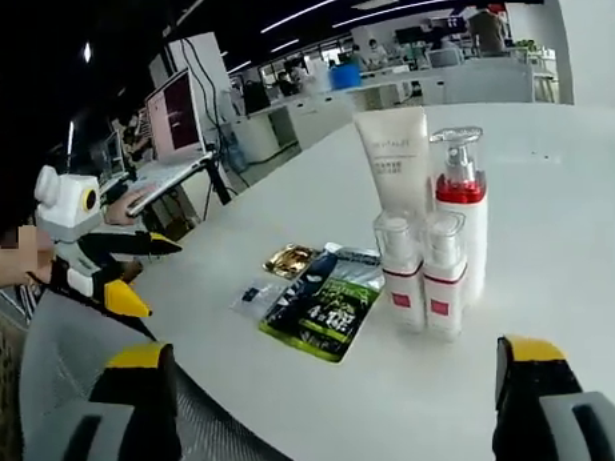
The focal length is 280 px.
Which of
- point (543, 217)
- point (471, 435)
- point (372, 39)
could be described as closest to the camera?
point (471, 435)

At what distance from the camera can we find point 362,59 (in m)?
4.33

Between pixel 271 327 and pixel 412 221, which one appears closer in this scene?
pixel 412 221

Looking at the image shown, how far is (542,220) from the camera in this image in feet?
0.90

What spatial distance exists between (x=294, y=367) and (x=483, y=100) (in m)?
1.20

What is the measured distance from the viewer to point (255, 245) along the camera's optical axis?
1.555 feet

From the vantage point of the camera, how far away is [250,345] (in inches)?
11.36

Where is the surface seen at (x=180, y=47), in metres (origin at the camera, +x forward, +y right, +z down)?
(3.274, -2.003, -2.722)

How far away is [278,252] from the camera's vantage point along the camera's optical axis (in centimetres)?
42.9

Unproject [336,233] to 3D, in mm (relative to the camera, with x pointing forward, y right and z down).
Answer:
(422, 44, 5)

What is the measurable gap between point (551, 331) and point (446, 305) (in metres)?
0.12

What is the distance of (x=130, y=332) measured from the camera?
323 millimetres

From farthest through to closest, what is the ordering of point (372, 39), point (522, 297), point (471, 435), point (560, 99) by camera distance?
point (372, 39)
point (560, 99)
point (522, 297)
point (471, 435)

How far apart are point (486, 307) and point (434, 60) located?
345.6 cm

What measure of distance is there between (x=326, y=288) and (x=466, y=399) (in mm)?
198

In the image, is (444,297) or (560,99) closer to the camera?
(444,297)

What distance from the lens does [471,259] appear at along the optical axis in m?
0.20

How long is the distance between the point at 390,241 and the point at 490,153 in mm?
459

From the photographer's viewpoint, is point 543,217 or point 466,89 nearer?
point 543,217

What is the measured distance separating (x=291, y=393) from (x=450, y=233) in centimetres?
19.1

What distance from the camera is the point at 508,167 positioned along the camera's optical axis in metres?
0.41

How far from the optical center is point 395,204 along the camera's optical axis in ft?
0.74

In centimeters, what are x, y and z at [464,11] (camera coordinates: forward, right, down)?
(292.3, 242.8, -353.3)
